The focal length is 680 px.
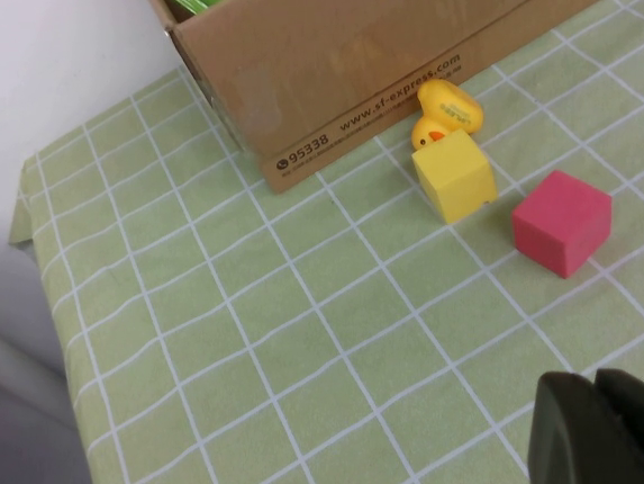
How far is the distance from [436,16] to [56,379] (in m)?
0.58

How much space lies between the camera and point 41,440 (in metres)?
0.86

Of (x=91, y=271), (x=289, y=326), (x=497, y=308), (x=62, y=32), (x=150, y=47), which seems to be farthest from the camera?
(x=150, y=47)

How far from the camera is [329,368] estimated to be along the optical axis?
0.41 m

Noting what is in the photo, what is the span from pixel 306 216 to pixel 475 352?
0.16 m

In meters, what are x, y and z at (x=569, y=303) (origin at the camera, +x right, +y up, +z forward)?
(0.140, -0.035, 0.386)

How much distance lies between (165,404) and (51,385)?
391 millimetres

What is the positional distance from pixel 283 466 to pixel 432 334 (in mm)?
114

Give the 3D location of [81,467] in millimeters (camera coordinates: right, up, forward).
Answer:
(-329, -309, 932)

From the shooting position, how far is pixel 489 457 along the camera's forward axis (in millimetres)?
352

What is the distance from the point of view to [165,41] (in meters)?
0.61

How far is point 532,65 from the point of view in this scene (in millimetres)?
494

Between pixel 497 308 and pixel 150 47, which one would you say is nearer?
pixel 497 308

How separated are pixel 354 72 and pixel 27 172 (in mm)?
335

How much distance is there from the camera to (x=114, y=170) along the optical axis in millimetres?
573

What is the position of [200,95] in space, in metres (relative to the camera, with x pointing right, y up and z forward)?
(-0.106, 0.128, 0.594)

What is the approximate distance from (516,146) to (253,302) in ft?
0.67

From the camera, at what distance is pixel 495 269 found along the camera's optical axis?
1.351ft

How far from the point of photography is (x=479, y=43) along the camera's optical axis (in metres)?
0.47

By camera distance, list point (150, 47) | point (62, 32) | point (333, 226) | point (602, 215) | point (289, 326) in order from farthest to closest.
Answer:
point (150, 47) → point (62, 32) → point (333, 226) → point (289, 326) → point (602, 215)

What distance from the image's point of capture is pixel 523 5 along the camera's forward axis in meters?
0.47

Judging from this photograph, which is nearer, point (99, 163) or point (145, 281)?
point (145, 281)

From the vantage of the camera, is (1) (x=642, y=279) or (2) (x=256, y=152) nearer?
(1) (x=642, y=279)
